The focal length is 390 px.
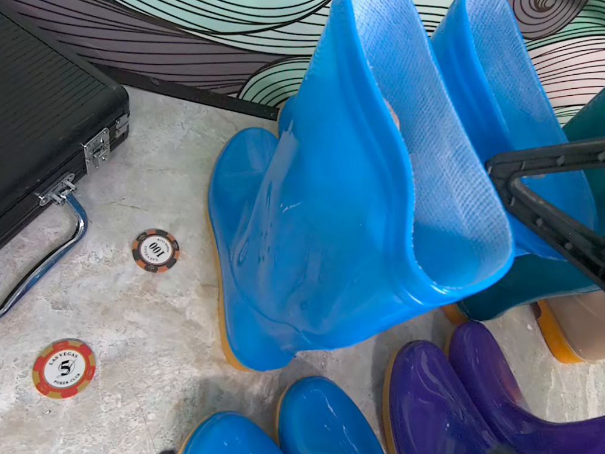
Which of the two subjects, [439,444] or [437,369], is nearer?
[439,444]

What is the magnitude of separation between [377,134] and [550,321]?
0.49 meters

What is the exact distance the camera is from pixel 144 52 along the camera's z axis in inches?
18.36

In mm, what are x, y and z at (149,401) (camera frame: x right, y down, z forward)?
(-121, 131, 323)

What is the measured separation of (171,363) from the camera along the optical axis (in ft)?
1.12

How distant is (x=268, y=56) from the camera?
486 mm

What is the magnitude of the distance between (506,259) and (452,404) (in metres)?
0.26

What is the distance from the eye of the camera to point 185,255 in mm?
387

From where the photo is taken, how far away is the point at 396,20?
0.607 ft

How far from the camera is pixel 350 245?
0.593ft

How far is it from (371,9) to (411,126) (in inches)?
2.22

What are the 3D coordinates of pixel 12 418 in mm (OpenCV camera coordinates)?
(-201, 126, 290)

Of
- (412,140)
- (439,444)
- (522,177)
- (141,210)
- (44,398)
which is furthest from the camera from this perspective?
(141,210)

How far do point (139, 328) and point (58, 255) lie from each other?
0.284 ft

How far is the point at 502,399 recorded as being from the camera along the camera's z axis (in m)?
0.37

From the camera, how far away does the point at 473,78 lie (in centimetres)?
19.1

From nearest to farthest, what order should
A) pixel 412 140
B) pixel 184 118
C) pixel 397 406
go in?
pixel 412 140, pixel 397 406, pixel 184 118

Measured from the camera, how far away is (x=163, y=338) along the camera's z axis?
1.138ft

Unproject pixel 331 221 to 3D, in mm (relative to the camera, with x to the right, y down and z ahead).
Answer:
(15, -2, 192)

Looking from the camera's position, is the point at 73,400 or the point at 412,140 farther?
the point at 73,400

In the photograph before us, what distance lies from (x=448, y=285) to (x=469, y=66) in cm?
10.7

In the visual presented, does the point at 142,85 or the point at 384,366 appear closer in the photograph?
the point at 384,366

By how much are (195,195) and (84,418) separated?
0.21m
